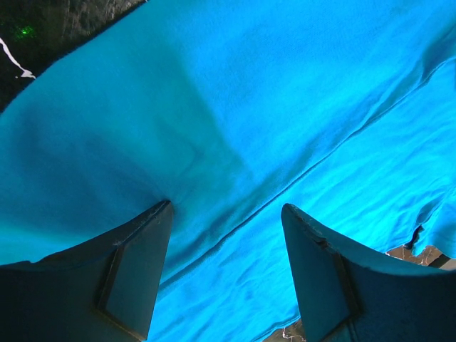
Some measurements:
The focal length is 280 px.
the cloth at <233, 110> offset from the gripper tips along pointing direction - 3.1 cm
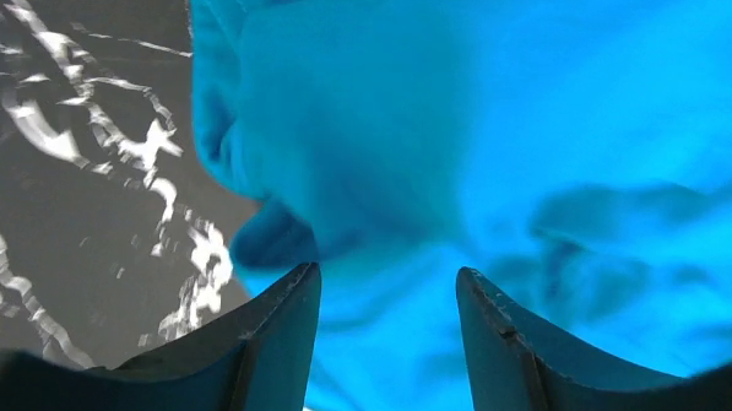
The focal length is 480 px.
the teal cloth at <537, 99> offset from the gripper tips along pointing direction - 5.1 cm
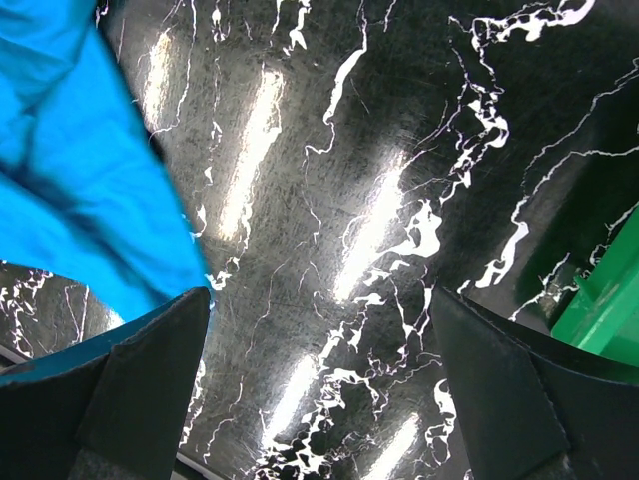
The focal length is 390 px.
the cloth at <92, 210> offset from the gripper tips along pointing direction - 15.2 cm
